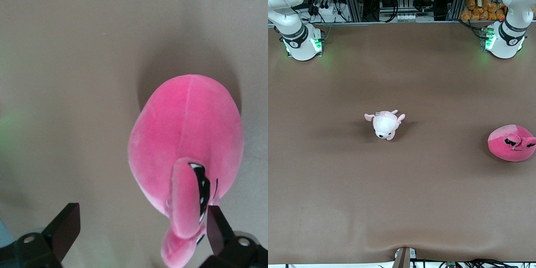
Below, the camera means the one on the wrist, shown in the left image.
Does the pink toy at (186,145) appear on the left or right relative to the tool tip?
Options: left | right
right
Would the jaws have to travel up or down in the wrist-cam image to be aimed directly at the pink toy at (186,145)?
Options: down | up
up
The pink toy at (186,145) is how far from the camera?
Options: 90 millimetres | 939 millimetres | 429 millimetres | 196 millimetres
196 millimetres
